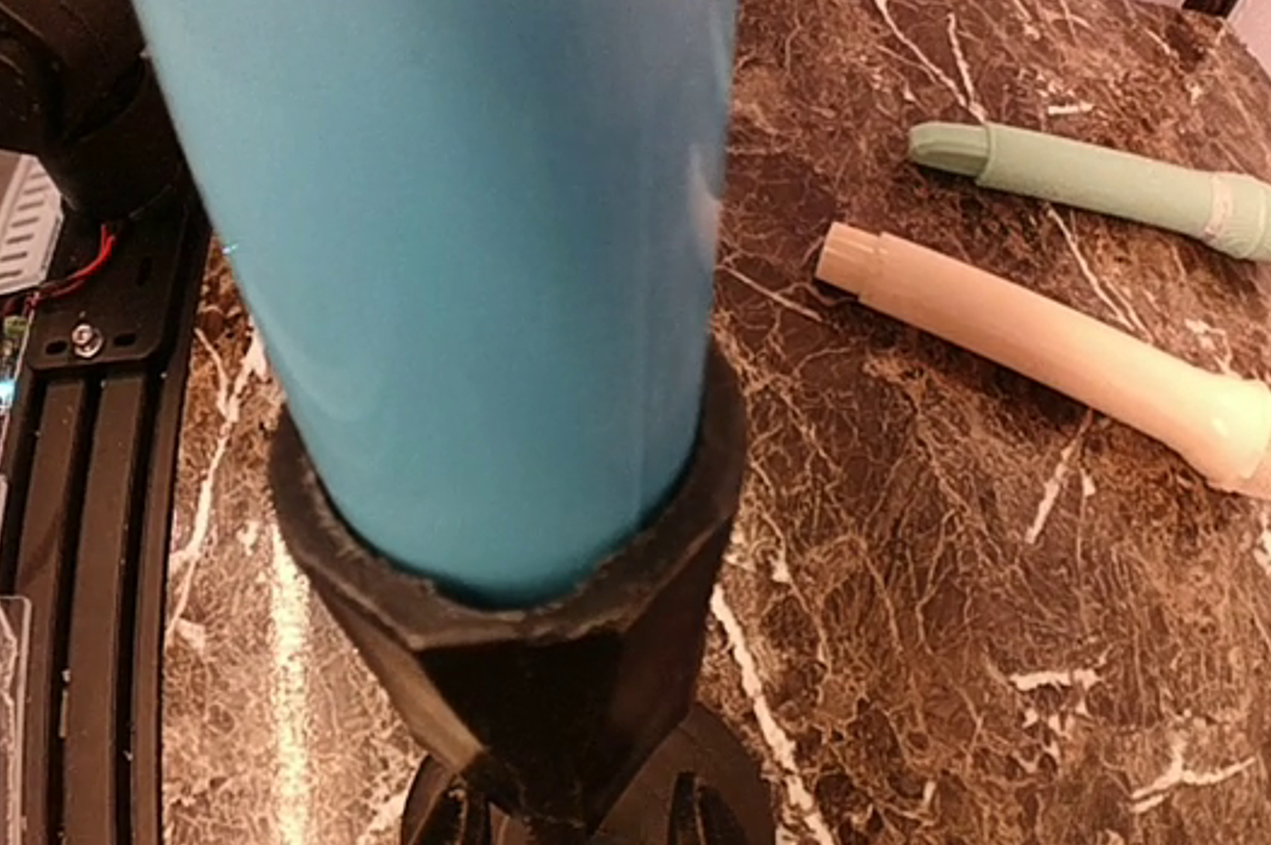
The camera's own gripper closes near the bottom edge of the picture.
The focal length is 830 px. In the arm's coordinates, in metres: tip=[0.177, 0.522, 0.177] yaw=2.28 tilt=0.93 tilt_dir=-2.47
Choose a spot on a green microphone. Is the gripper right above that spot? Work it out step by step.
Green microphone: pixel (1235, 213)
Where the gripper would land: (555, 813)
Offset right in the picture ≈ 0.339 m
Offset up in the picture ≈ 0.236 m
Picture right, in the arm's axes = (cos(yaw), sin(yaw)) = (cos(2.28), sin(2.28)) = (-0.651, 0.759)
Picture up, in the arm's axes = (-sin(yaw), cos(yaw)) = (-0.759, -0.651)
Move = offset right × picture right + offset up × picture up = 0.339 × (-0.651, 0.759) + 0.236 × (-0.759, -0.651) = (-0.400, 0.104) m
Goal = tip + move = (0.177, 0.522) + (-0.400, 0.104) = (-0.223, 0.626) m
Length of the move = √((-0.400)² + 0.104²) = 0.413 m
Lined up (within 0.02 m)? 0.413 ≥ 0.02, so no
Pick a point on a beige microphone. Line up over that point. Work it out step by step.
Beige microphone: pixel (1231, 426)
Where the gripper would land: (555, 813)
Offset right in the picture ≈ 0.267 m
Offset up in the picture ≈ 0.115 m
Picture right, in the arm's axes = (cos(yaw), sin(yaw)) = (cos(2.28), sin(2.28)) = (-0.651, 0.759)
Picture up, in the arm's axes = (-sin(yaw), cos(yaw)) = (-0.759, -0.651)
Move = offset right × picture right + offset up × picture up = 0.267 × (-0.651, 0.759) + 0.115 × (-0.759, -0.651) = (-0.261, 0.128) m
Goal = tip + move = (0.177, 0.522) + (-0.261, 0.128) = (-0.084, 0.650) m
Length of the move = √((-0.261)² + 0.128²) = 0.291 m
Lined up before the move (within 0.02 m)? 0.291 ≥ 0.02, so no
